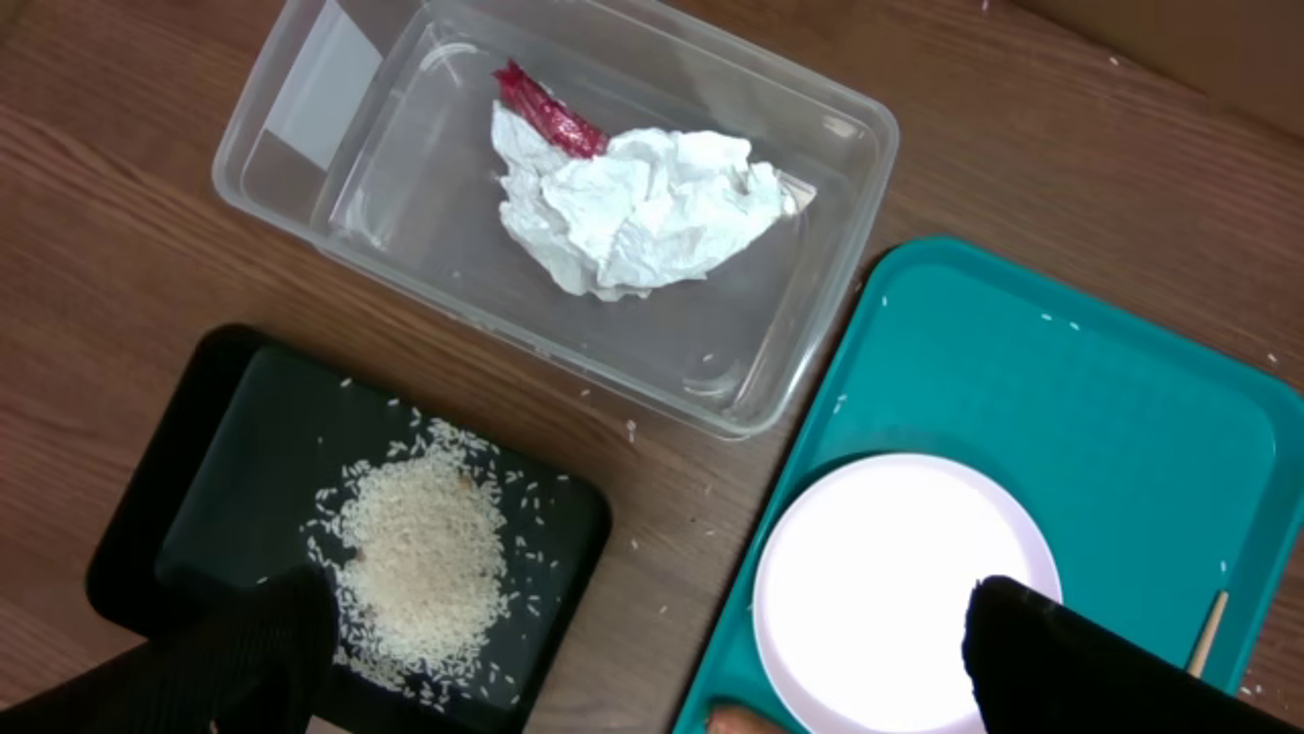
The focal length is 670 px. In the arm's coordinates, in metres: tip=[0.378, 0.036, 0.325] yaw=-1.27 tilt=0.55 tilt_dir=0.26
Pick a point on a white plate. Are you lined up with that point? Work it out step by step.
White plate: at (903, 529)
Where the gripper would land: (637, 467)
Error right in the picture ~ 0.169 m
Error up in the picture ~ -0.036 m
Picture right, in the arm's axes = (cos(yaw), sin(yaw)) = (cos(-1.27), sin(-1.27)) = (0.296, -0.955)
Picture up, in the arm's axes = (-sin(yaw), cos(yaw)) = (0.955, 0.296)
Move = error right * picture right + error up * picture up = 0.169 * (0.296, -0.955) + (-0.036) * (0.955, 0.296) = (0.016, -0.172) m
Target = tip + move = (0.378, 0.036) + (0.016, -0.172) = (0.394, -0.136) m
Length of the move = sqrt(0.016**2 + (-0.172)**2) = 0.173 m
Lined up (within 0.02 m)? 0.173 >= 0.02, so no
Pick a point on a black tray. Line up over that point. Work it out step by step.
Black tray: at (269, 425)
Where the gripper would land: (637, 467)
Error right in the picture ~ -0.236 m
Error up in the picture ~ 0.024 m
Picture right, in the arm's axes = (cos(yaw), sin(yaw)) = (cos(-1.27), sin(-1.27)) = (0.296, -0.955)
Picture up, in the arm's axes = (-sin(yaw), cos(yaw)) = (0.955, 0.296)
Move = error right * picture right + error up * picture up = -0.236 * (0.296, -0.955) + 0.024 * (0.955, 0.296) = (-0.047, 0.232) m
Target = tip + move = (0.378, 0.036) + (-0.047, 0.232) = (0.331, 0.268) m
Length of the move = sqrt((-0.047)**2 + 0.232**2) = 0.237 m
Lined up to begin with (within 0.02 m)? 0.237 >= 0.02, so no
